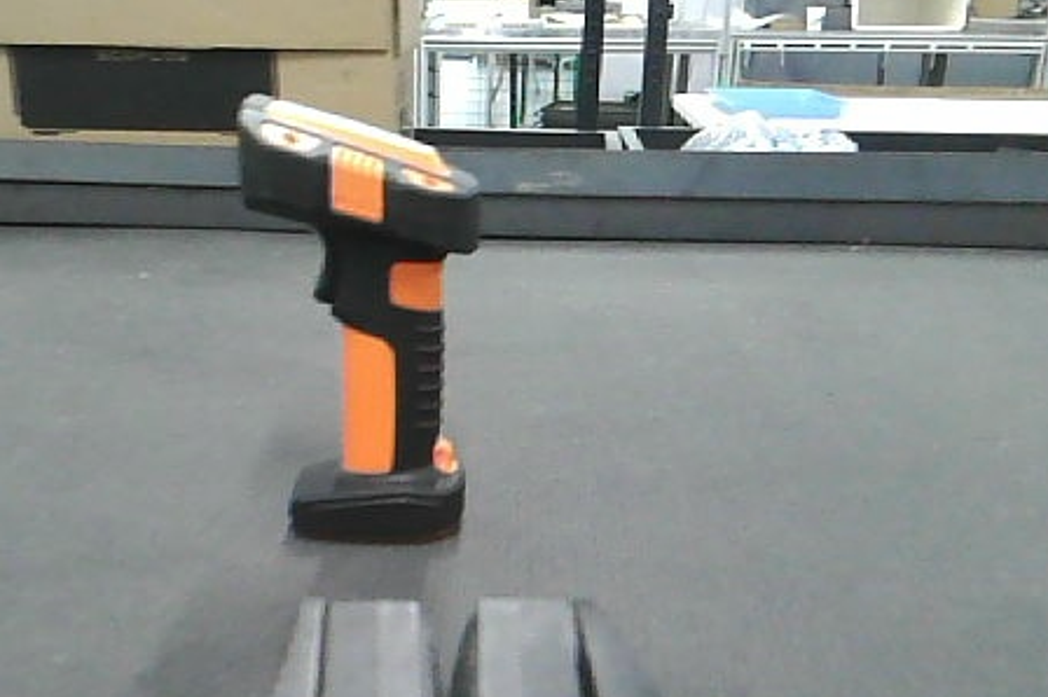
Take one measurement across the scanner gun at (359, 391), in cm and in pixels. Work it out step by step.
Actual size ~ 18.1 cm
Endpoints: (359, 122), (359, 539)
Size in pixels = 539 - 122 = 417 px
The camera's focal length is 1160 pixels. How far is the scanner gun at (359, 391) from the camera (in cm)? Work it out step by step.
Depth = focal length * actual size / size in pixels = 1160 * 18.1 / 417 = 50.4 cm
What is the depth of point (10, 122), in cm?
111.2
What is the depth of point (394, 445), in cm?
51.6
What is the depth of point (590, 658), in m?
0.103
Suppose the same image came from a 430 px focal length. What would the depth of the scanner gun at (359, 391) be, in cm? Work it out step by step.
Depth = focal length * actual size / size in pixels = 430 * 18.1 / 417 = 18.7 cm
